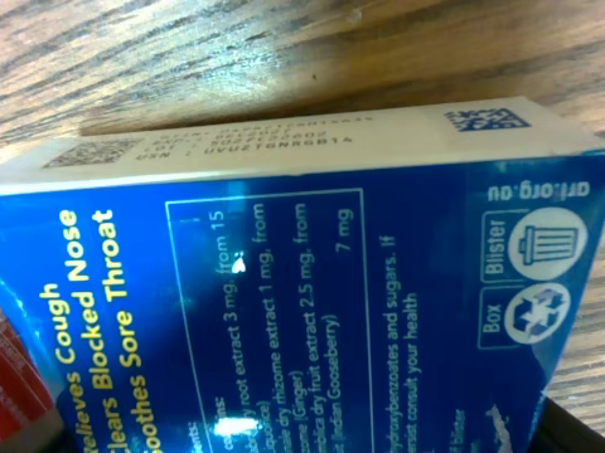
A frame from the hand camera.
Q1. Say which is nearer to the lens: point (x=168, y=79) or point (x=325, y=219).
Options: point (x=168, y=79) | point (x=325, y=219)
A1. point (x=325, y=219)

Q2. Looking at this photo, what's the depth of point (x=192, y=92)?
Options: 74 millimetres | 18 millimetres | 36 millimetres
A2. 74 millimetres

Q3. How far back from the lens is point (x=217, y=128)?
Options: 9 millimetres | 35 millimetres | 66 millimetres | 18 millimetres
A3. 66 millimetres

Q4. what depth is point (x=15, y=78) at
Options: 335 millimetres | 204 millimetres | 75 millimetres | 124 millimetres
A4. 75 millimetres

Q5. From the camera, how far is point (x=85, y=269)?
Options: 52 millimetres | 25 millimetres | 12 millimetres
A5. 52 millimetres

